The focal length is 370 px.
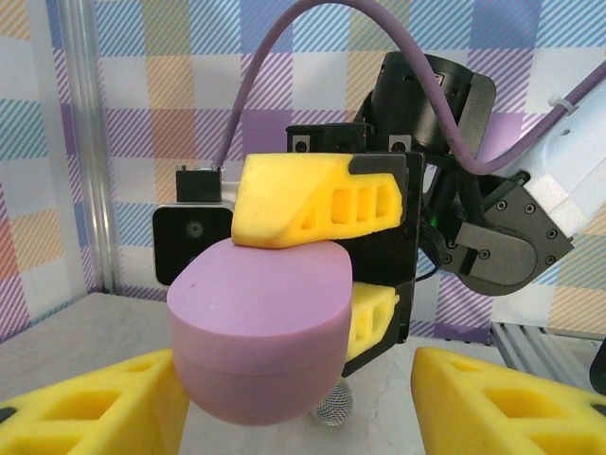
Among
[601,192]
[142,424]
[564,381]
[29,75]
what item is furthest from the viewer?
[29,75]

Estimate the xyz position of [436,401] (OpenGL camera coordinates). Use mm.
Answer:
(31, -38, -81)

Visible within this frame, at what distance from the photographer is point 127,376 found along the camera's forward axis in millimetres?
74

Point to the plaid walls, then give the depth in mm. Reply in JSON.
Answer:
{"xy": [57, 142], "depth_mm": 639}

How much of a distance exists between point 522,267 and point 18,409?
0.783 ft

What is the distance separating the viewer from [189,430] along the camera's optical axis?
0.387 m

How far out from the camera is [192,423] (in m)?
0.397

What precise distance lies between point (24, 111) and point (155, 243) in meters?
0.567

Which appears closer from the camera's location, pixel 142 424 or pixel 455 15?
pixel 142 424

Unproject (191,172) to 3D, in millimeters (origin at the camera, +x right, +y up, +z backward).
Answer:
(-53, 28, -185)

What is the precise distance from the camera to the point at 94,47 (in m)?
0.656

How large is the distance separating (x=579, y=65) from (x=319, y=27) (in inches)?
14.78

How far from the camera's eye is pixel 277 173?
10.2cm

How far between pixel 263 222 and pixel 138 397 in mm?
47

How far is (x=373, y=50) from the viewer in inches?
22.32

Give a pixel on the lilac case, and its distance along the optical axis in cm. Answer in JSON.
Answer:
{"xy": [256, 322], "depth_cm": 6.8}

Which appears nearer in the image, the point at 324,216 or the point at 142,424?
the point at 142,424

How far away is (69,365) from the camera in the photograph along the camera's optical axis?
0.487 meters

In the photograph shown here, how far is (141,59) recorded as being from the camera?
0.647m
